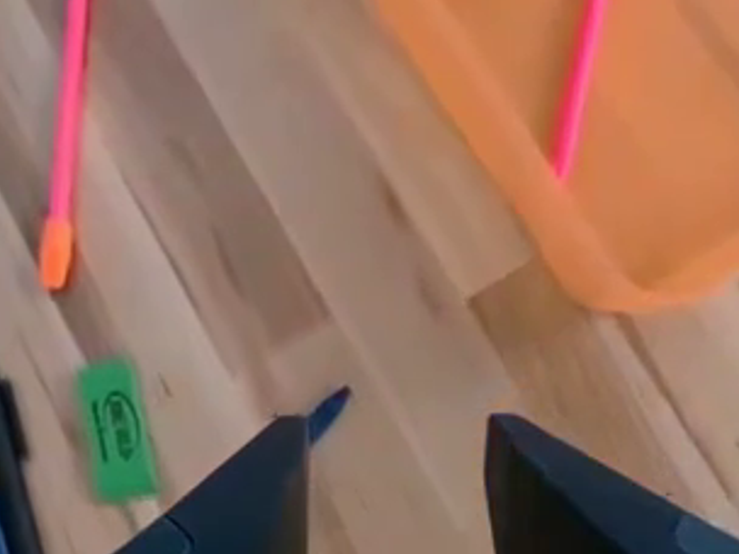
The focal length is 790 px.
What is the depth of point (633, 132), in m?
0.302
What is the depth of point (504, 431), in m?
0.100
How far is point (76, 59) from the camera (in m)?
0.310
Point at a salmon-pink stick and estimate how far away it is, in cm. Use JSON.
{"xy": [589, 40], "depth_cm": 30.1}
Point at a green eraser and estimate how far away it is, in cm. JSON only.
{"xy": [108, 382], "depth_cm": 28.8}
